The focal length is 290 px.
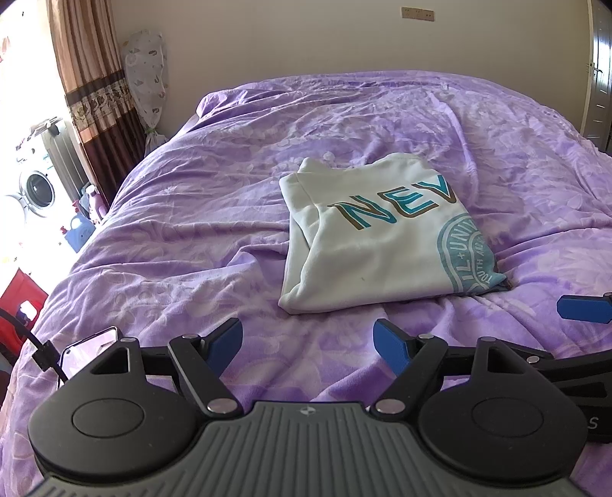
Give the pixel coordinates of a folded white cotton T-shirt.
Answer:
[367, 245]

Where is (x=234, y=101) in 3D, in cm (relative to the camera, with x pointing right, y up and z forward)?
(-24.6, 52.8, 85.2)

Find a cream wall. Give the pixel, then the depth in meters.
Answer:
[306, 38], 1.522 meters

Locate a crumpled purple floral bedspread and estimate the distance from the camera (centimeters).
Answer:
(191, 237), 36.5 centimeters

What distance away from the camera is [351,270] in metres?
0.268

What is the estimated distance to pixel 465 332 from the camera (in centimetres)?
20.8

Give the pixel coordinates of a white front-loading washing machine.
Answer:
[36, 189]

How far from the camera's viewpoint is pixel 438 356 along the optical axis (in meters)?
0.080

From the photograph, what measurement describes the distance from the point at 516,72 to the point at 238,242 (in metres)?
2.592

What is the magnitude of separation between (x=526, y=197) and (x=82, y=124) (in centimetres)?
183.8

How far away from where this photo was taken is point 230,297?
0.242 meters

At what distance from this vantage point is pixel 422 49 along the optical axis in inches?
59.98

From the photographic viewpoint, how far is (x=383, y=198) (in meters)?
0.389

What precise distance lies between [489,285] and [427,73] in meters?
1.237

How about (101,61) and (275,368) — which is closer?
(275,368)

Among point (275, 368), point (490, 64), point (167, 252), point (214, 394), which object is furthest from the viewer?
point (490, 64)

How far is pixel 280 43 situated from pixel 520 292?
2.014 metres

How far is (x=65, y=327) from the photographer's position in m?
0.204

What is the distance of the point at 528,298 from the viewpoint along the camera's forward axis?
0.212m

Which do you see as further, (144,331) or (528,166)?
(528,166)

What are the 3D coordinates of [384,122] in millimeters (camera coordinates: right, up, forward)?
(197, 333, 642)
